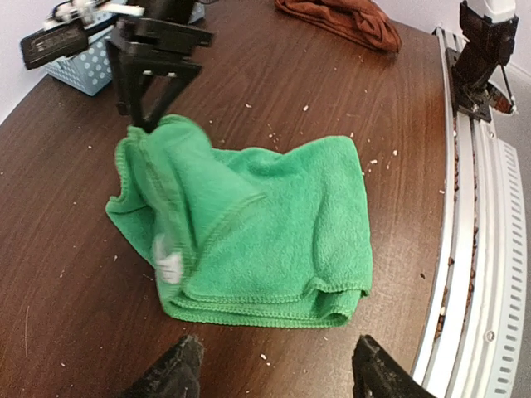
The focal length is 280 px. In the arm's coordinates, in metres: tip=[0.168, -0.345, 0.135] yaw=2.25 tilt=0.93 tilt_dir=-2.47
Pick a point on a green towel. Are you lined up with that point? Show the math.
Green towel: at (251, 235)
Spot straight below the gripper: (275, 350)
Offset right in the image ≈ -0.018 m
Offset up in the image ≈ 0.086 m
Image right, in the arm's axes = (cos(yaw), sin(yaw)) = (cos(2.25), sin(2.25)) = (-0.628, 0.778)
Image up, in the arm's axes = (-sin(yaw), cos(yaw)) = (-0.778, -0.628)
Move = offset right × image right + offset up × image up = -0.018 × (-0.628, 0.778) + 0.086 × (-0.778, -0.628) = (-0.056, -0.068) m
Target = tip + move = (0.168, -0.345) + (-0.056, -0.068) = (0.112, -0.413) m
Length of the move = √((-0.056)² + (-0.068)²) = 0.088 m
Lined up (within 0.02 m)? 0.088 ≥ 0.02, so no
